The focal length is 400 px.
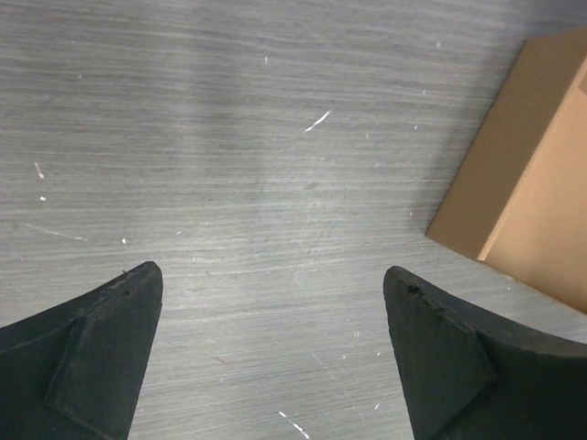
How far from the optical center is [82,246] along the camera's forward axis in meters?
0.257

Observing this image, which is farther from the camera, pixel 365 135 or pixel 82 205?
pixel 365 135

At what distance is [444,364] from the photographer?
0.311 feet

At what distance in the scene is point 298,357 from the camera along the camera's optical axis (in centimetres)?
33.5

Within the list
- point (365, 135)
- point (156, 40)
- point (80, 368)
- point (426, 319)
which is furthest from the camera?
point (365, 135)

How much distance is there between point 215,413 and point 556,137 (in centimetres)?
38.7

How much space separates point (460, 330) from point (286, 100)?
224 millimetres

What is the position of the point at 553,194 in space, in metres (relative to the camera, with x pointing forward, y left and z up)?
(0.383, -0.247, 0.024)

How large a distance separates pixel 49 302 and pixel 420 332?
0.823 ft

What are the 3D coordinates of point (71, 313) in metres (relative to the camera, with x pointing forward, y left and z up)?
(0.091, 0.052, -0.022)

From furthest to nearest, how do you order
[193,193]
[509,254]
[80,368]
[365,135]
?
[509,254]
[365,135]
[193,193]
[80,368]

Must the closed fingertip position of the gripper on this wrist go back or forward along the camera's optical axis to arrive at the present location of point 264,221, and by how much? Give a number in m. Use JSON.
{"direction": "forward", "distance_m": 0.146}

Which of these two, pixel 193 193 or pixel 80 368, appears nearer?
pixel 80 368

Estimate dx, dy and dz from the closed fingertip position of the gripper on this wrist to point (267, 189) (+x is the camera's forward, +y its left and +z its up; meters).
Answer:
(0.141, 0.011, 0.041)

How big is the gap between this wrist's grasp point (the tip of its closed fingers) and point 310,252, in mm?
167

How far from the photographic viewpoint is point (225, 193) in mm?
281

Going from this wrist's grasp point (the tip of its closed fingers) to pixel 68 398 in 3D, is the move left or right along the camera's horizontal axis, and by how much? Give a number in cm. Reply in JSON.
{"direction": "left", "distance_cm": 3.8}

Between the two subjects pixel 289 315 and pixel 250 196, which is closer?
pixel 250 196

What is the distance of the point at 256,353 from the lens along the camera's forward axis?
32.1 cm

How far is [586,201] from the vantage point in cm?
40.0

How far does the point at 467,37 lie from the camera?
0.313 m

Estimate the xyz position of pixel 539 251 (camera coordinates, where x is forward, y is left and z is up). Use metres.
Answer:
(0.396, -0.242, -0.031)

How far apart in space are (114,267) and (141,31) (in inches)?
6.07

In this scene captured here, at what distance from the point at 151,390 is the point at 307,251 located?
6.35 inches

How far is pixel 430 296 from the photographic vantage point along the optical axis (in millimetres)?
107

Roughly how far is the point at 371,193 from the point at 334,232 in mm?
42

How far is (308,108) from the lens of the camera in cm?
28.5
